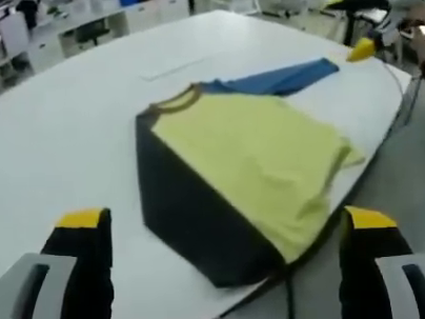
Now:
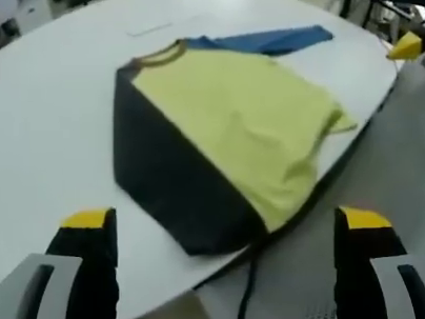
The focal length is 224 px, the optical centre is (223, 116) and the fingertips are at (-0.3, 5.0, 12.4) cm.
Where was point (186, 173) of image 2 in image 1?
[209, 215]
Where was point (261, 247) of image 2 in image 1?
[279, 279]
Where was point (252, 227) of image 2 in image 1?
[271, 261]
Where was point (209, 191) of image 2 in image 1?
[231, 231]
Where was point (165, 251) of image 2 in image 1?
[192, 283]
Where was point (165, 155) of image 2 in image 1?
[188, 200]
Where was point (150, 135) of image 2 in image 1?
[171, 180]
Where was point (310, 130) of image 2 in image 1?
[321, 168]
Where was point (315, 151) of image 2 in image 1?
[326, 187]
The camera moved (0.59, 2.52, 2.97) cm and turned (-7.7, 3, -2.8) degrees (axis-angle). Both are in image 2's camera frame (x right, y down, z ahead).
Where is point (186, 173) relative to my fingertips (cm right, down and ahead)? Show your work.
In image 1: (209, 215)
Lens distortion: small
With the camera's turn undone = (209, 215) rotated by (7.7, -3, 2.8) degrees = (194, 180)
Disparity in x = 194 − 186 = 8 px, too small to triangulate
Estimated depth ≈ 26.2 cm
Right of the camera ≈ -4.4 cm
Down from the camera ≈ 6.9 cm
From the fingertips = (right, down, depth) − fingertips = (-4.4, 6.9, 26.2) − (-0.3, 5.0, 12.4) = (-4.1, 1.9, 13.8) cm
Between the fingers? no
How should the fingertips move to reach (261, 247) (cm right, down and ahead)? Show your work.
In image 1: (279, 279)
Lens distortion: too large to triangulate
Estimated depth ≈ 21.6 cm
Right of the camera ≈ 4.2 cm
Down from the camera ≈ 14.7 cm
From the fingertips = (right, down, depth) − fingertips = (4.2, 14.7, 21.6) − (-0.3, 5.0, 12.4) = (4.5, 9.7, 9.2) cm
Between the fingers? no
